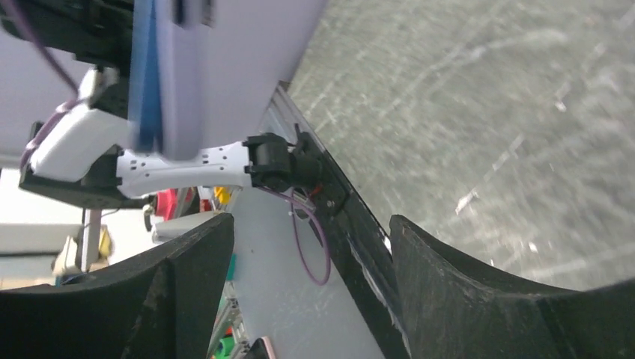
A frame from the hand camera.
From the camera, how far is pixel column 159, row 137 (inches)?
Approximately 4.1 in.
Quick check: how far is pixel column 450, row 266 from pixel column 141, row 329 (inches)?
I get 3.0 in.
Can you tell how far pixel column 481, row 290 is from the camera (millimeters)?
63 mm, roughly.
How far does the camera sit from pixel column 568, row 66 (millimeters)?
Pixel column 568, row 66 sits about 317 mm away.
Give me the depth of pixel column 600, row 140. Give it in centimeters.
Estimated at 29.0 cm.
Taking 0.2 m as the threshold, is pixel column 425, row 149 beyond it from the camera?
yes
